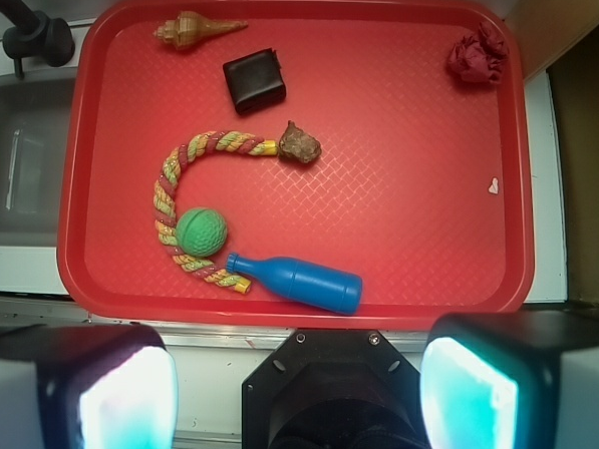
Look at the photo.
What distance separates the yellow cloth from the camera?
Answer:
This image doesn't seem to have a yellow cloth in it.
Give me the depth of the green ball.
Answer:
approx. 26.9 cm
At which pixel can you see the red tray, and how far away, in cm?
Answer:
[414, 242], 29.2 cm
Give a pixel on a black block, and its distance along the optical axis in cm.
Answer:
[254, 81], 28.8 cm
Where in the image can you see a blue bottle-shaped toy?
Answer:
[302, 282]
